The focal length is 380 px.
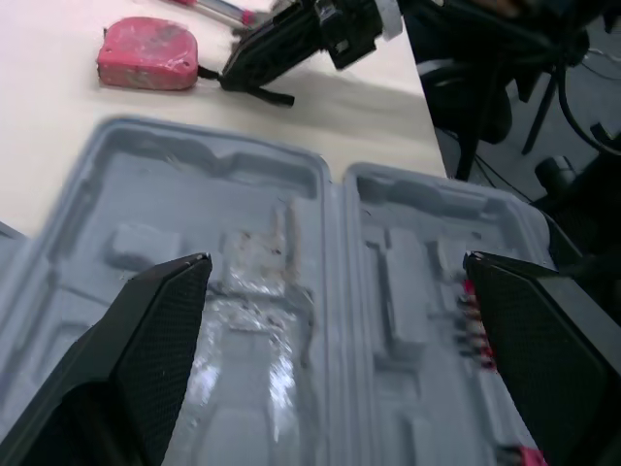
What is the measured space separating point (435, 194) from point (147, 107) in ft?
0.606

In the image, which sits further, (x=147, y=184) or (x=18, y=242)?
(x=147, y=184)

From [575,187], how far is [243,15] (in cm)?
43.3

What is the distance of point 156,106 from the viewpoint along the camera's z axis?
24.3cm

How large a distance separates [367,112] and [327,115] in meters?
0.036

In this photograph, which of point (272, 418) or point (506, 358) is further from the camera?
point (272, 418)

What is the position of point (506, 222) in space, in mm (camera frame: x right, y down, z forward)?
(117, -7, 227)

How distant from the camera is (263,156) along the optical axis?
20.1 cm

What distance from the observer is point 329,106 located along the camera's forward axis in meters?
0.288

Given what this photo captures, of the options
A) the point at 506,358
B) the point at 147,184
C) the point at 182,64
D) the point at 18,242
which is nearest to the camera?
the point at 506,358

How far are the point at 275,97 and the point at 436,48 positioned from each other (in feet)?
2.264

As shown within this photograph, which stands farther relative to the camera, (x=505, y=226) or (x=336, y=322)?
(x=505, y=226)

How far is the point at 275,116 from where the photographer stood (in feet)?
0.869

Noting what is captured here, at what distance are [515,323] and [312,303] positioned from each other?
91mm

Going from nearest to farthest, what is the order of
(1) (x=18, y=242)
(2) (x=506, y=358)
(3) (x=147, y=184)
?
1. (2) (x=506, y=358)
2. (1) (x=18, y=242)
3. (3) (x=147, y=184)

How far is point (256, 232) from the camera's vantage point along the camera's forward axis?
18.4 cm

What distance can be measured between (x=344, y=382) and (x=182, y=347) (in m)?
0.079

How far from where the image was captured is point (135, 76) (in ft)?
0.799

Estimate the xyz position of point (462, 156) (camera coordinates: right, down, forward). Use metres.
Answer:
(0.363, -0.185, 0.907)

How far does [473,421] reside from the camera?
16.1 cm

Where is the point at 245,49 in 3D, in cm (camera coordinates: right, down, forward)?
(-4.2, -12.2, 25.1)

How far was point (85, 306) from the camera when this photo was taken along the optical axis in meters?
0.146

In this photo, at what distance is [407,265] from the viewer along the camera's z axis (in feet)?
0.603
